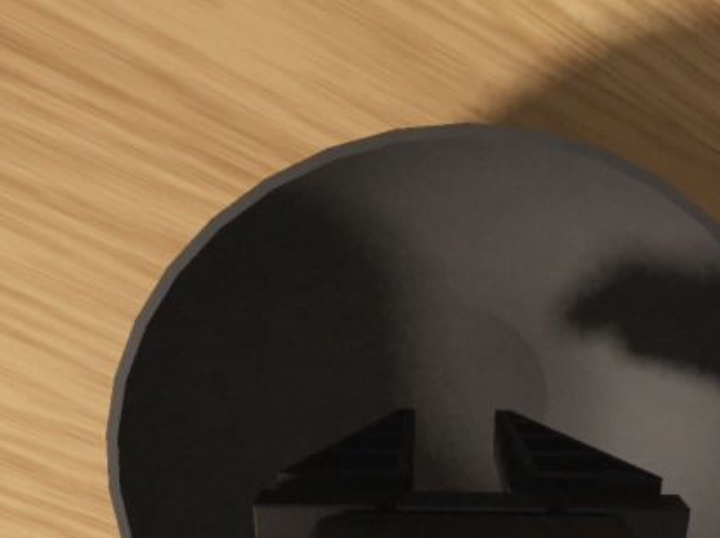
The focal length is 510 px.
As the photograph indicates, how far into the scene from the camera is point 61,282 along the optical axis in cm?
19.5

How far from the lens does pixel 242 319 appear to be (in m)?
0.17

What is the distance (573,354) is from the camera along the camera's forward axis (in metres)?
0.18

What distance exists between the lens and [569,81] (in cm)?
16.6

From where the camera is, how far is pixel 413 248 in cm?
17.0

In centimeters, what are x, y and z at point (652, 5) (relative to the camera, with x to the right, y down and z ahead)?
(9.6, -8.6, 16.0)

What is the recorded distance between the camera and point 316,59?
17.3 cm

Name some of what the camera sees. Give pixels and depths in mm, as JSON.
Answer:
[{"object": "bowl", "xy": [452, 334], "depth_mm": 181}]

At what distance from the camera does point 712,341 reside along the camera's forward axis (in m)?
0.14

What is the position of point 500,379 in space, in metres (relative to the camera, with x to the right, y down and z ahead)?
(0.053, 0.041, 0.182)

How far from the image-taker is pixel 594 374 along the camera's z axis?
6.87 inches
